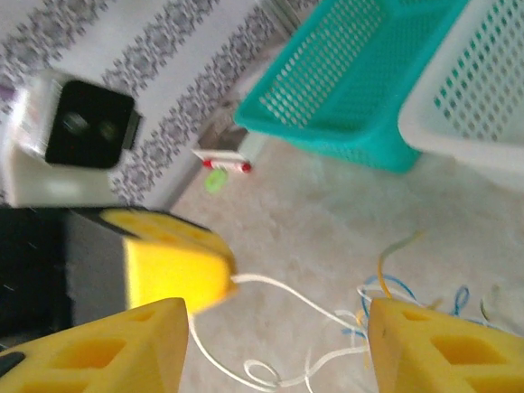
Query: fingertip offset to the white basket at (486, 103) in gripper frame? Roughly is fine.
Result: 18cm to the right, 0cm up and 23cm forward.
